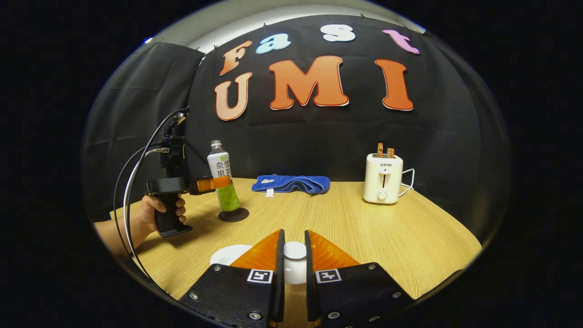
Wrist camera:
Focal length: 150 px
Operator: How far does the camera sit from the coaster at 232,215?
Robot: 37.4 centimetres
